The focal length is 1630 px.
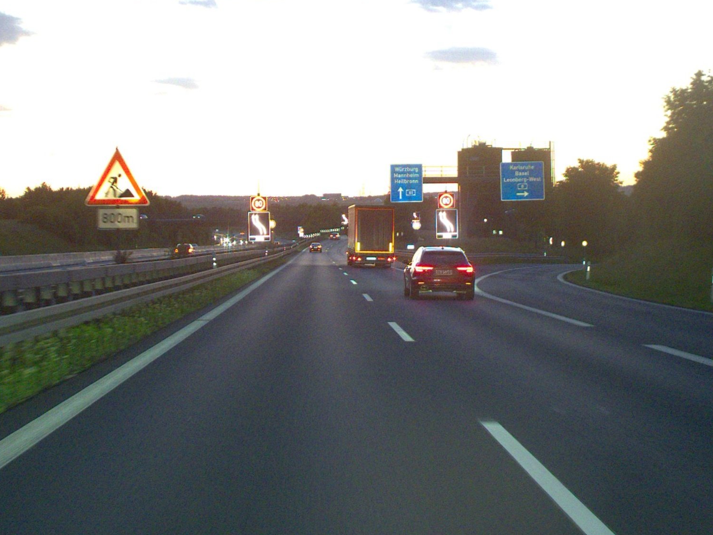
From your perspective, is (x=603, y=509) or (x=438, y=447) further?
(x=438, y=447)

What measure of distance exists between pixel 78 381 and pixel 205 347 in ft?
20.1

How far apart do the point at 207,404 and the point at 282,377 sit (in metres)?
3.28

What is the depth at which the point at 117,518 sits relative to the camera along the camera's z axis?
894 centimetres

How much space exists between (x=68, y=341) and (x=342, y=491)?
1192 cm

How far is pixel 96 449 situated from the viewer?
11.7 metres

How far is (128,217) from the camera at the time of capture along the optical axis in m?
29.9

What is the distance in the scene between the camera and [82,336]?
2325 centimetres

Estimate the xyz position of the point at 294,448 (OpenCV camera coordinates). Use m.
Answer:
(-0.45, 1.31, 11.86)

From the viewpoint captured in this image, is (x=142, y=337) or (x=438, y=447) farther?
(x=142, y=337)

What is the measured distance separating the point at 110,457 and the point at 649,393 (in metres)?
7.19

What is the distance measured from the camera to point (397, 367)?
19.7 m

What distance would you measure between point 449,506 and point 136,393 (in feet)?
24.0

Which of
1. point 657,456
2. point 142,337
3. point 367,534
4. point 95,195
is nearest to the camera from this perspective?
point 367,534

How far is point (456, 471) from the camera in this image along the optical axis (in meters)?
10.9

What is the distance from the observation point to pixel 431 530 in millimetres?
8567

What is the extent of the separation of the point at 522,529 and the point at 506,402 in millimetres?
6886

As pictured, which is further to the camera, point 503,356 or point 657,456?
point 503,356

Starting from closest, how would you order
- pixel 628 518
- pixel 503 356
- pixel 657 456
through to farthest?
1. pixel 628 518
2. pixel 657 456
3. pixel 503 356

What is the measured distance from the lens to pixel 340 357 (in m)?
21.4

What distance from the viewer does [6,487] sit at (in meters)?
9.99

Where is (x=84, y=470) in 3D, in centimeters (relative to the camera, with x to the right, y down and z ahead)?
(-181, 135, 1086)

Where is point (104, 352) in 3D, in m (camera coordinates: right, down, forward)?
(-3.34, 1.13, 21.57)
